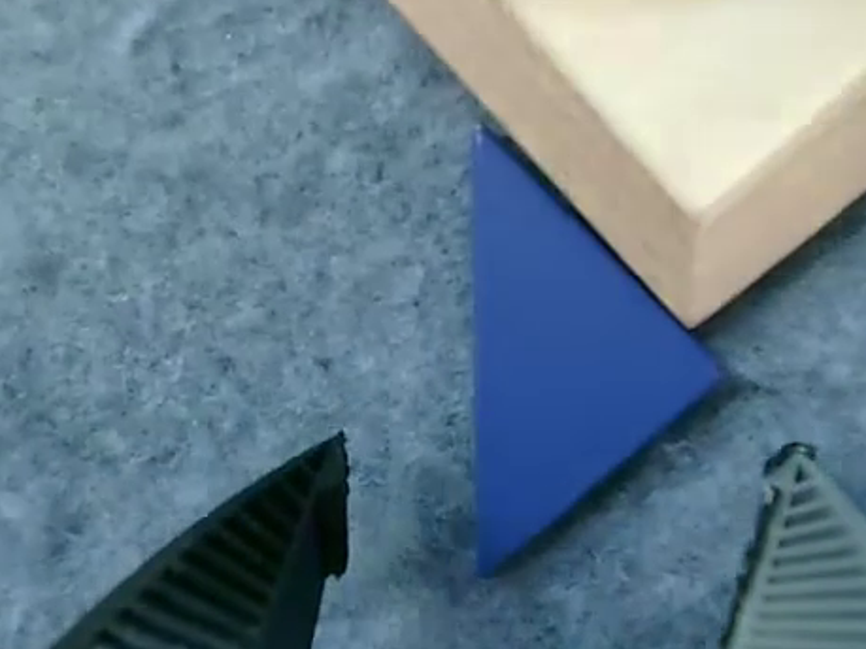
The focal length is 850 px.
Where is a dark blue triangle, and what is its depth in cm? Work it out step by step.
Pixel: (568, 355)
Edge pixels: (475, 351), (709, 349)
Size in pixels = sqrt((709 - 475)^2 + (351 - 349)^2) = 234 px
Physical size ≈ 3.1 cm
Distance from the camera = focal length * physical size / size in pixels = 850 * 3.1 / 234 = 11.3 cm
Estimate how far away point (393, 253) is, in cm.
12.7
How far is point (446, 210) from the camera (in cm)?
12.4
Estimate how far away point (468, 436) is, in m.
0.13
